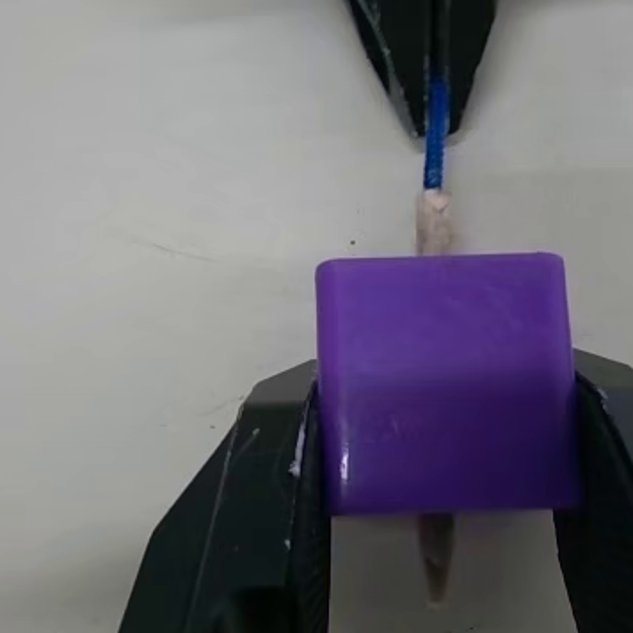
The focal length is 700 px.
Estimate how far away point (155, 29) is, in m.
0.122
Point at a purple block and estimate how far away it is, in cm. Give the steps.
Pixel: (447, 372)
Endpoints: (318, 388), (573, 379)
Size in the image = sqrt((573 - 318)**2 + (388 - 379)**2) = 255 px
Actual size ~ 2.8 cm
Distance from the camera = focal length * actual size / size in the image = 700 * 2.8 / 255 = 7.7 cm
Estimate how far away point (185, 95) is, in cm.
11.8
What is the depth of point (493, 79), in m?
0.116
